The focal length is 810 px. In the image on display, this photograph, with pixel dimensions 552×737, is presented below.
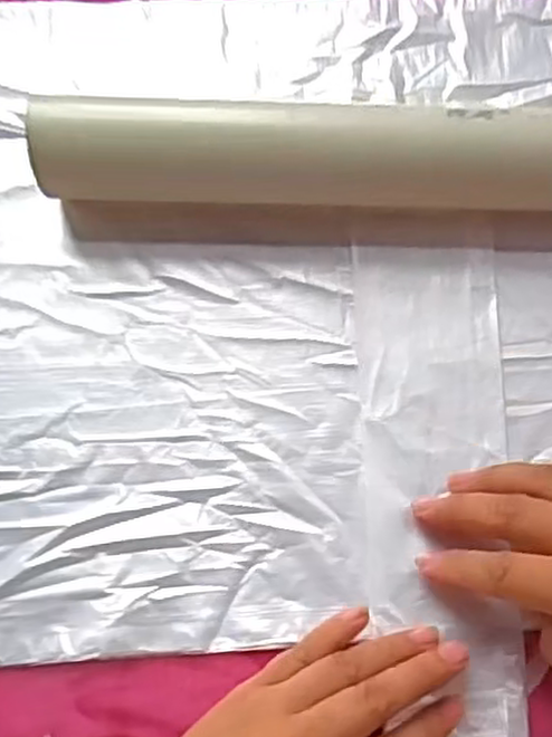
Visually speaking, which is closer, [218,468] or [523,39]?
[218,468]

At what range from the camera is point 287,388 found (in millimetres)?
357

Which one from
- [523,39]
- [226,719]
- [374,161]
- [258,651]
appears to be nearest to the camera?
[226,719]

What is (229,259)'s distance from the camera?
0.377 metres

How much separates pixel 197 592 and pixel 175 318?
119mm

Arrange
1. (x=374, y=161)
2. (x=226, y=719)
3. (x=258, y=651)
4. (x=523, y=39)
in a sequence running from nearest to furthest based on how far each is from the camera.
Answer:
(x=226, y=719), (x=258, y=651), (x=374, y=161), (x=523, y=39)

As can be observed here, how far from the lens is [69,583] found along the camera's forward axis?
1.113ft

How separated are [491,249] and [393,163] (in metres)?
0.056

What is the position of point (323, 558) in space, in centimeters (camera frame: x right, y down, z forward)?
(1.9, 8.0, 33.2)

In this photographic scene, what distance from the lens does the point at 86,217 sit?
0.385 metres

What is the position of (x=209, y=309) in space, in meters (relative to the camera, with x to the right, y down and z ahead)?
(-0.027, -0.022, 0.370)

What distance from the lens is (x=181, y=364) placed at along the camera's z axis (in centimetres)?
36.5

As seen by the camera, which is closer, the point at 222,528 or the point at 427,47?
the point at 222,528

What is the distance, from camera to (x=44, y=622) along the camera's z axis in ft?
1.093

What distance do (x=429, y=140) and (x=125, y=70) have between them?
0.144m

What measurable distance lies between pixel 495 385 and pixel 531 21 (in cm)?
17.3

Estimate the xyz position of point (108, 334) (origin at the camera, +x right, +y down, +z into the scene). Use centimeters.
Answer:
(-7.0, -1.1, 37.1)

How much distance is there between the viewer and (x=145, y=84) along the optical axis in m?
0.406

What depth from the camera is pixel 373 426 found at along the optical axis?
13.67 inches

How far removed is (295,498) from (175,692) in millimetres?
94

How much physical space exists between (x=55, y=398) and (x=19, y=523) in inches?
2.15

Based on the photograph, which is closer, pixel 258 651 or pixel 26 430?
pixel 258 651

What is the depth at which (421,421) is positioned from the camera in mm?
345
